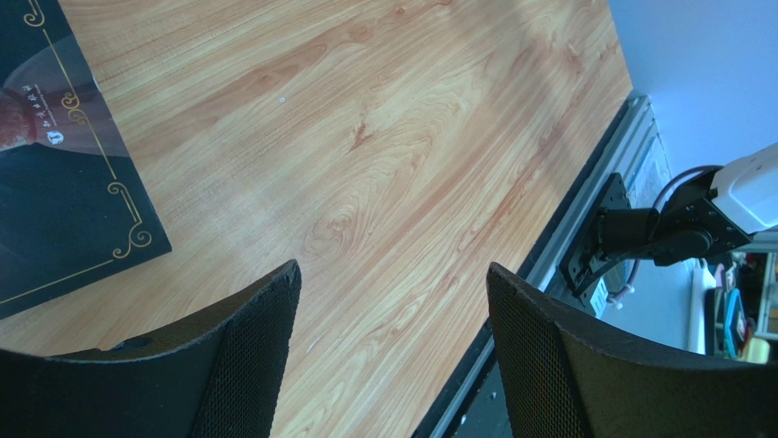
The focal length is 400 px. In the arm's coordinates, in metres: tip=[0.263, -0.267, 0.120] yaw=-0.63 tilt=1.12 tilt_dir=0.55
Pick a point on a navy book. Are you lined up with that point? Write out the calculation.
Navy book: at (82, 230)
Going straight down, the gripper lands at: (277, 267)
Offset right in the image ≈ -0.096 m
Offset up in the image ≈ 0.016 m
Image right, in the arm's axes = (cos(yaw), sin(yaw)) = (cos(-0.63), sin(-0.63)) = (0.808, -0.589)
Image up, in the arm's axes = (-sin(yaw), cos(yaw)) = (0.589, 0.808)
Move = offset right × image right + offset up × image up = -0.096 × (0.808, -0.589) + 0.016 × (0.589, 0.808) = (-0.068, 0.069) m
New position = tip + move = (0.263, -0.267) + (-0.068, 0.069) = (0.195, -0.198) m
Distance to move = √((-0.068)² + 0.069²) = 0.097 m
Lined up (within 0.02 m)? 0.097 ≥ 0.02, so no
